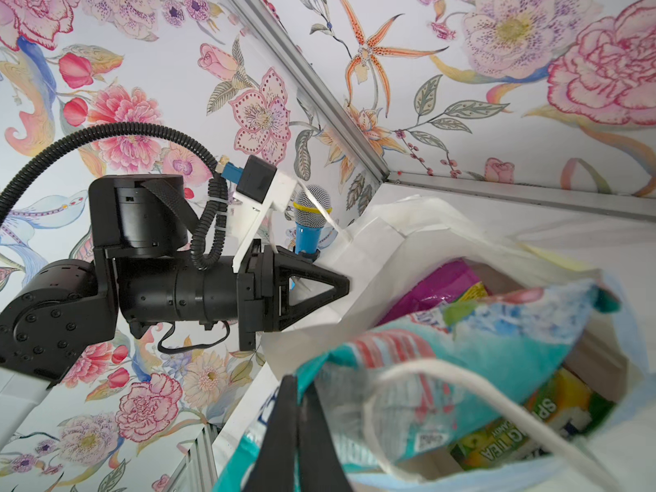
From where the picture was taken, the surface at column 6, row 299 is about 39.7 centimeters away.
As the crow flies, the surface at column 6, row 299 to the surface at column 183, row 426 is 44.4 centimeters.
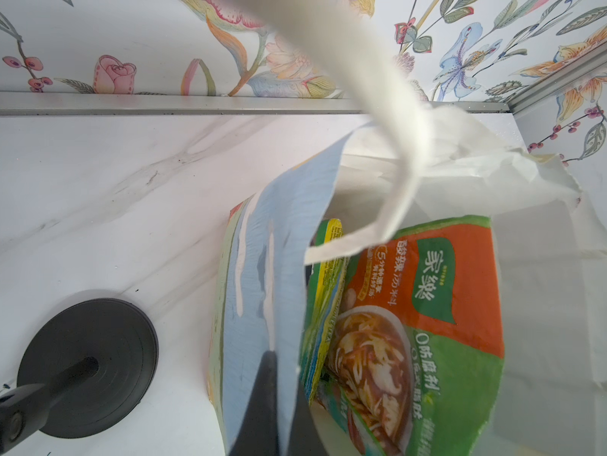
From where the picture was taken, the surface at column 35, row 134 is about 25.5 centimeters away.
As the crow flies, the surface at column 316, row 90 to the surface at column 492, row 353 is 42.4 centimeters.
